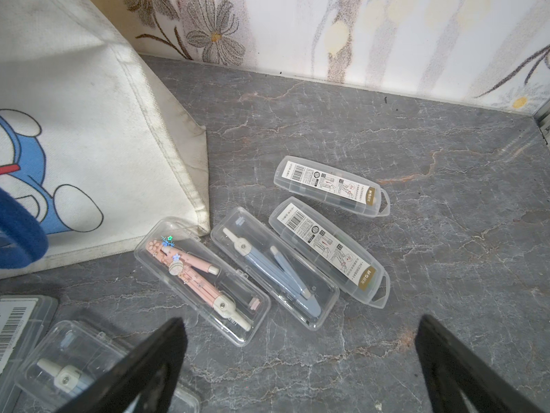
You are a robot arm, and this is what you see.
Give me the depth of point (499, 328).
8.5 in

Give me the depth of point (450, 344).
2.9 in

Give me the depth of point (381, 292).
9.1 in

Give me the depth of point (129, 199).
8.9 in

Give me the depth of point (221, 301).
8.8 in

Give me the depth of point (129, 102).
6.5 in

